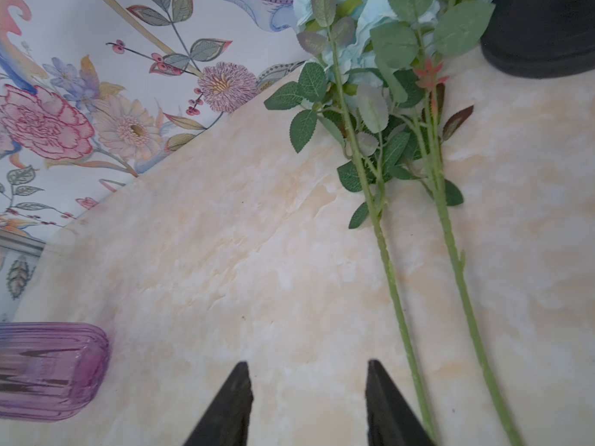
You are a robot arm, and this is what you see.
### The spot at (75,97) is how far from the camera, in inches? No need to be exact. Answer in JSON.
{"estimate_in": 17}

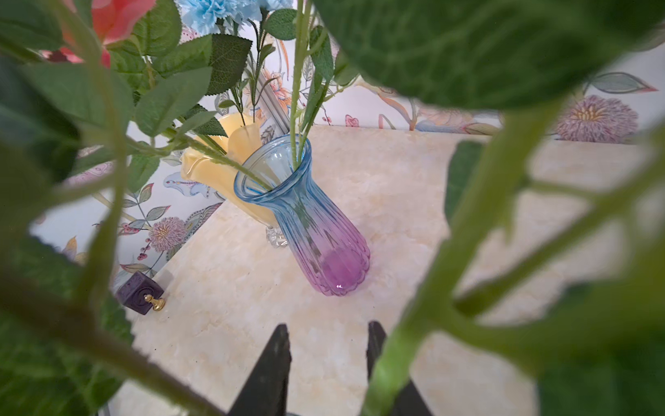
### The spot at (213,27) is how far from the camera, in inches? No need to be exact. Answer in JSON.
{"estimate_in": 11}

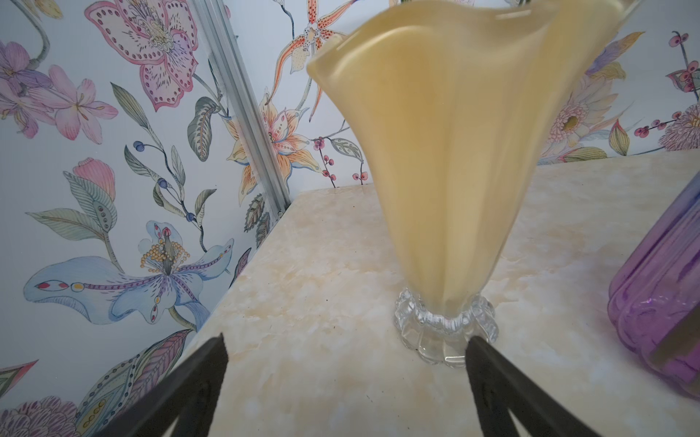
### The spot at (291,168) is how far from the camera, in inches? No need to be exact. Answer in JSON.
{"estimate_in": 21}

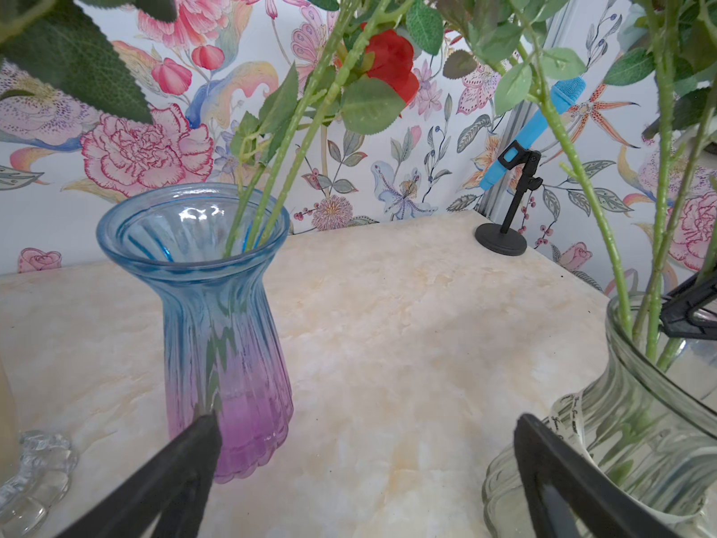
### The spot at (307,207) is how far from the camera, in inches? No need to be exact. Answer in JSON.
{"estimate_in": 23}

